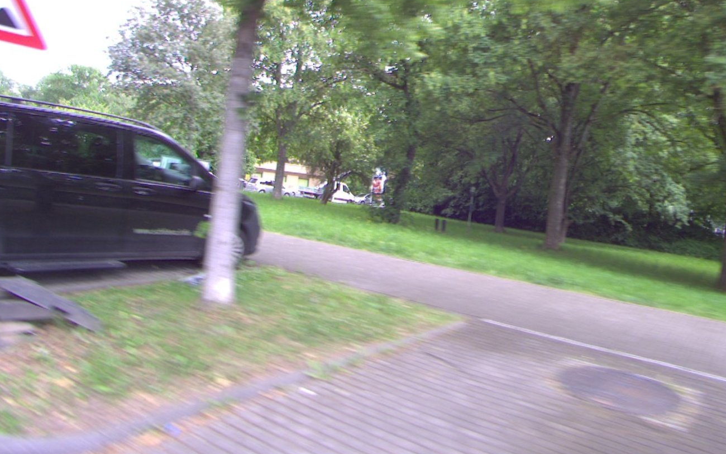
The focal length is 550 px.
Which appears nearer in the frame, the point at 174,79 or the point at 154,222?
the point at 154,222

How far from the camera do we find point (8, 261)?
614cm

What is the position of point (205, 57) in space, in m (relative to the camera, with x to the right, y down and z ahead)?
(-5.83, -6.14, 21.20)

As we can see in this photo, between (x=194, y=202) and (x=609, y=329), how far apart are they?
549cm

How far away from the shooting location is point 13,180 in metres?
5.85

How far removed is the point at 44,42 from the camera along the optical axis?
4.22 m

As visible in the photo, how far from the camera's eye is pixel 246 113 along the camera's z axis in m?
5.28

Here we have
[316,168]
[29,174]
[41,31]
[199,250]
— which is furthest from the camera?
[316,168]

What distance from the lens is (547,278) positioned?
9.37 metres

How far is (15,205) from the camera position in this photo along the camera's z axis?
19.6 ft

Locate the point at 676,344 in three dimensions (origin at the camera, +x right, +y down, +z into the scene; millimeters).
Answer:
(3472, 1253, 5824)

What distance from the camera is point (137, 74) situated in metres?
21.7

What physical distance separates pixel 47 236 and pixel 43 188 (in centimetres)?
49

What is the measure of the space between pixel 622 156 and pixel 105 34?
21.3 m

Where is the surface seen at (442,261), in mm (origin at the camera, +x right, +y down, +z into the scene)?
(1558, 657, 10639)

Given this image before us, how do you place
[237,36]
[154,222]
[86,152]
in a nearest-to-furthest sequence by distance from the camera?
[237,36] → [86,152] → [154,222]

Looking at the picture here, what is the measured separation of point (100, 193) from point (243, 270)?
2.30 m

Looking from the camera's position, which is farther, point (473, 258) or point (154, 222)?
point (473, 258)

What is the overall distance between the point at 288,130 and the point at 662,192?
19.7m

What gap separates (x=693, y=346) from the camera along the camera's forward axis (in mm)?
5820

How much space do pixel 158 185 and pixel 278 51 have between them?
2.61 metres

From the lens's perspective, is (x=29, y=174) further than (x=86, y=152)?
No

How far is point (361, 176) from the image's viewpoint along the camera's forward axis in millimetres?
40521
